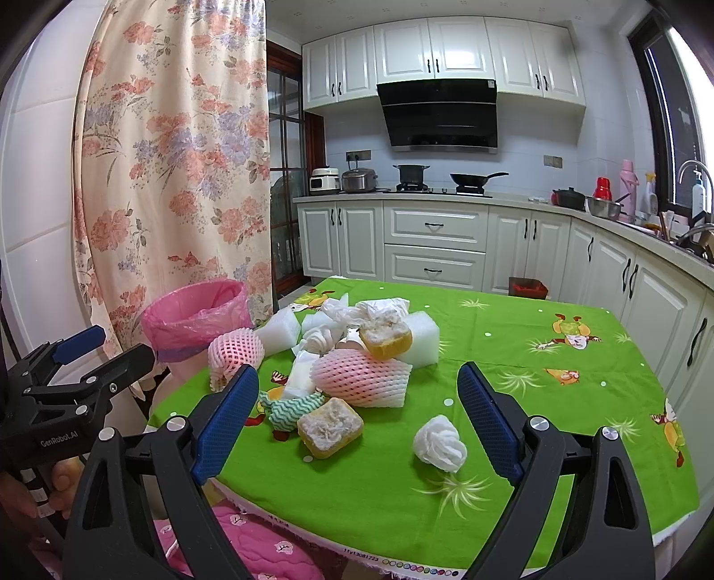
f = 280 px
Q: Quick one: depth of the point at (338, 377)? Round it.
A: Roughly 32 cm from the viewpoint.
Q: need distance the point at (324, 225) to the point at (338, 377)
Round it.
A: They're about 194 cm apart.
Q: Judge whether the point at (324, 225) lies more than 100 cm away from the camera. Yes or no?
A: yes
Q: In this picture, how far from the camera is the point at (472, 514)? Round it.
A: 18 cm or so.
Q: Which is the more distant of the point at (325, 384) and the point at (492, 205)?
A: The point at (492, 205) is farther.
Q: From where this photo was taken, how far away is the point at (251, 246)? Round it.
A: About 87 cm from the camera.
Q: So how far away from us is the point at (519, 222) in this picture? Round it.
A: It's roughly 152 cm from the lens.
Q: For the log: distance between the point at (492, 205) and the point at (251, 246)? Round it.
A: They're about 146 cm apart.
